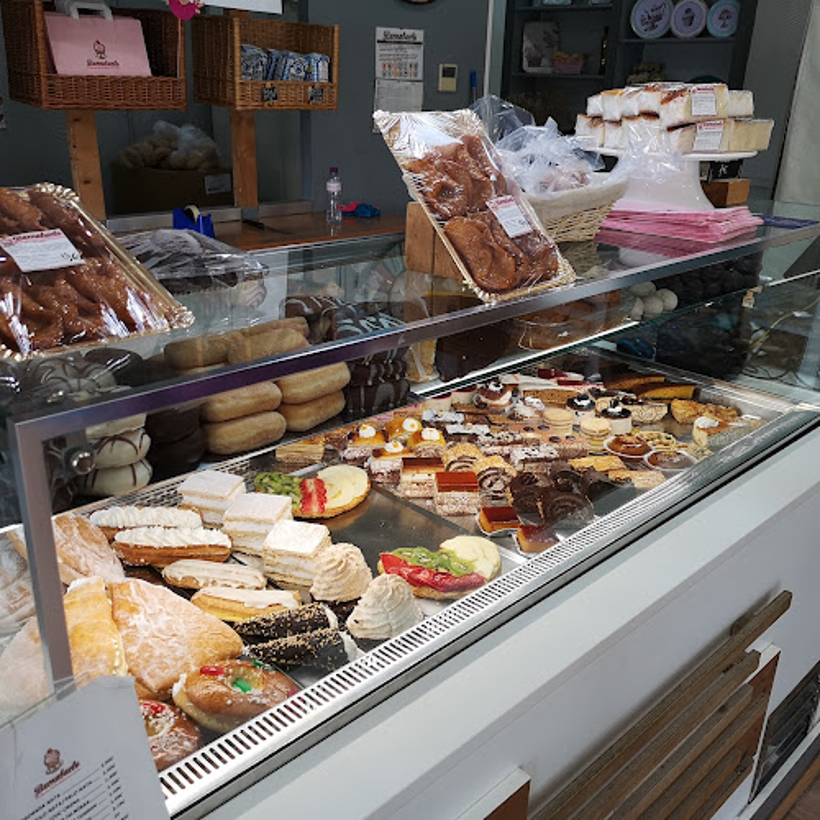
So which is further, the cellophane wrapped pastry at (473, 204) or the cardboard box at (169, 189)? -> the cardboard box
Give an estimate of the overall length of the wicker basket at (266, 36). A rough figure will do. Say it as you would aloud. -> thirty-four centimetres
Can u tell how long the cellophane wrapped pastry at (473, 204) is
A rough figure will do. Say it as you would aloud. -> twenty-six centimetres
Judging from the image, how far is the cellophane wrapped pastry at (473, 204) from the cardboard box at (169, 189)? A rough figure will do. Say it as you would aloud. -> two hundred seventeen centimetres
